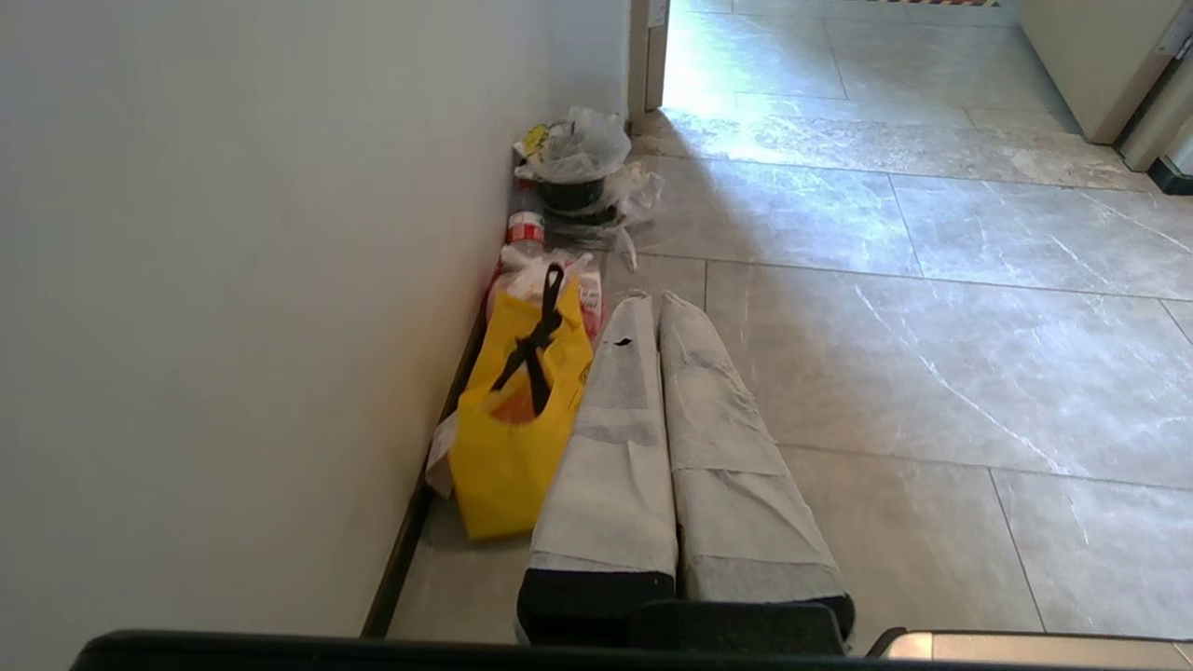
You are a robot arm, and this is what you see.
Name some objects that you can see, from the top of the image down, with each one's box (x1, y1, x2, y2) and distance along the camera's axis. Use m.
- door: [1021, 0, 1193, 144], 1.498 m
- door: [628, 0, 670, 126], 1.409 m
- white plastic bag: [515, 107, 631, 185], 1.113 m
- white plastic bag: [550, 162, 665, 271], 1.202 m
- plastic bottle: [506, 180, 545, 258], 1.120 m
- white plastic bag: [486, 245, 605, 341], 0.940 m
- yellow bag: [449, 265, 593, 540], 0.701 m

